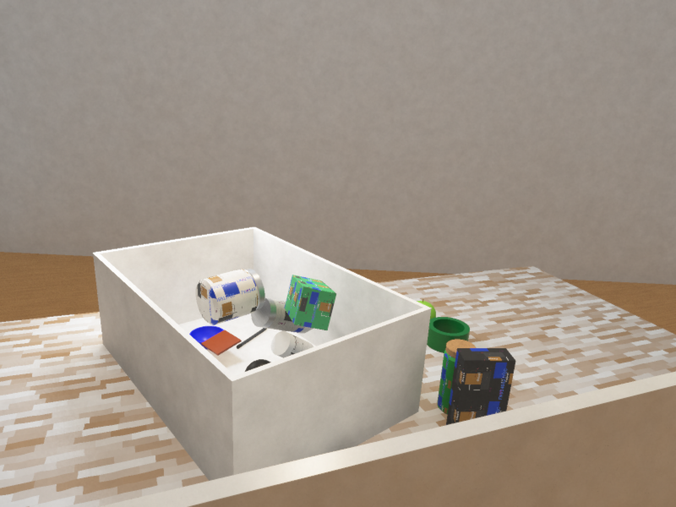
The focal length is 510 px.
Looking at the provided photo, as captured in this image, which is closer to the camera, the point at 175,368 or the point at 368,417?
the point at 175,368

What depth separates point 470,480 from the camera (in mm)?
475

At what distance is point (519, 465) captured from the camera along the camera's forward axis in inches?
19.52

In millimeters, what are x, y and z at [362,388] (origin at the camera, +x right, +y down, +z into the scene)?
(42, 225, 846)

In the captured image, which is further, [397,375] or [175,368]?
[397,375]

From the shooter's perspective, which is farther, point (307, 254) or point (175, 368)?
point (307, 254)

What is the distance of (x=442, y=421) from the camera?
37.70 inches

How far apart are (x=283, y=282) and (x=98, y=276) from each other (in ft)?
1.36

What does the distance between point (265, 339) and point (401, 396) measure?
1.345 feet

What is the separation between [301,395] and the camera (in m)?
0.75

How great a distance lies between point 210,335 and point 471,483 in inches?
32.79

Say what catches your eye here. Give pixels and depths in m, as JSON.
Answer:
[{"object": "jar", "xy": [230, 296], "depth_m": 0.926}, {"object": "tile", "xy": [220, 342], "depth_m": 1.110}, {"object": "box", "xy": [480, 383], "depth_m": 0.846}]

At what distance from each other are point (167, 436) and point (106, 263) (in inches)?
14.95

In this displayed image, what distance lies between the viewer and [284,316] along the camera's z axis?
39.84 inches

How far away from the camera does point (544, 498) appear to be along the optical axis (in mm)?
531

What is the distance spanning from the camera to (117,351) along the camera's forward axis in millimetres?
1069

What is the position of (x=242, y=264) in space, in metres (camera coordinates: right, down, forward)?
(-0.252, 0.028, 1.333)

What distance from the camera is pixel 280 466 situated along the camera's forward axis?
40.8cm
